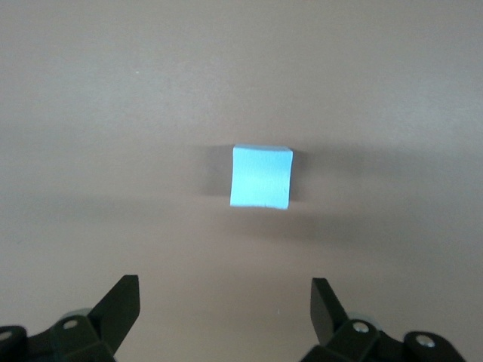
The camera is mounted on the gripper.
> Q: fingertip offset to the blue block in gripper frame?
right by 1 in; up by 3 in; forward by 5 in
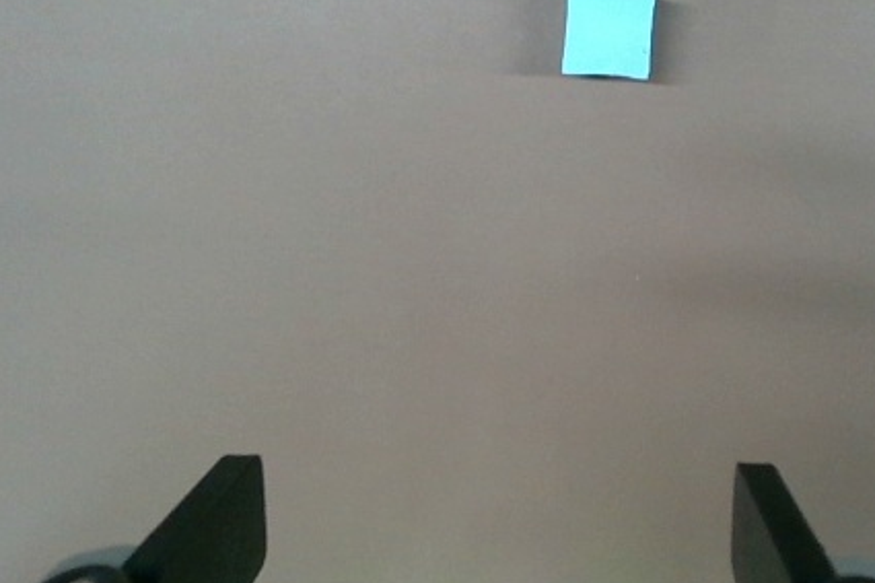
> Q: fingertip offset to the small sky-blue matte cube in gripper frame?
right by 2 in; up by 6 in; forward by 15 in
